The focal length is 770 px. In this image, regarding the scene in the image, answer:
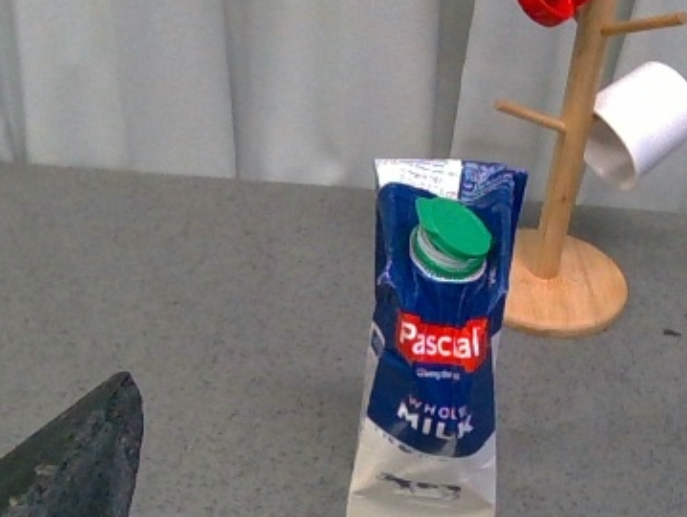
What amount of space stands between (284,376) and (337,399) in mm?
41

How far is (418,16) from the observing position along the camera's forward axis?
626 mm

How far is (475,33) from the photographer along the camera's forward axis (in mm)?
613

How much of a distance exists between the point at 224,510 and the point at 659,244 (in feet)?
1.456

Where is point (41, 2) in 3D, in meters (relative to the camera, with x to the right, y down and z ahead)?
(-0.258, -0.218, 0.665)

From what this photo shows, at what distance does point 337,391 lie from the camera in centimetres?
49.8

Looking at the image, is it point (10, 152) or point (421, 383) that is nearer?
point (421, 383)

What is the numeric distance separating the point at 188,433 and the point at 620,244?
0.404 meters

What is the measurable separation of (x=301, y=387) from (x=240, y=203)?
0.245m

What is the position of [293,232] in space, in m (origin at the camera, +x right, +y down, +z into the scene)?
(-0.042, -0.022, 0.656)

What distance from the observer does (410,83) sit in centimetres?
65.9

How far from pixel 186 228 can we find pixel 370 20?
233 millimetres

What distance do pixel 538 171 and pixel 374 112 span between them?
0.159 metres

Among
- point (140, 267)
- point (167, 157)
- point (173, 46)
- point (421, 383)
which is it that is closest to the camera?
point (421, 383)

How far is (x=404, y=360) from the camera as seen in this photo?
298 millimetres

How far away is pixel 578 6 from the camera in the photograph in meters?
0.436

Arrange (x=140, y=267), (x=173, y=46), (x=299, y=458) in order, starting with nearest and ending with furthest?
(x=299, y=458) → (x=140, y=267) → (x=173, y=46)

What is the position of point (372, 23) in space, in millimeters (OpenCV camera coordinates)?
(24, -195, 635)

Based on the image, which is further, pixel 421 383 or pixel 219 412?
pixel 219 412

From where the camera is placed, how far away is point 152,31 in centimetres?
66.6

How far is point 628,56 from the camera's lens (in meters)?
0.618

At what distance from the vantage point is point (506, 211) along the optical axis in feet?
1.016

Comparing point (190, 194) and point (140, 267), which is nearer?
point (140, 267)
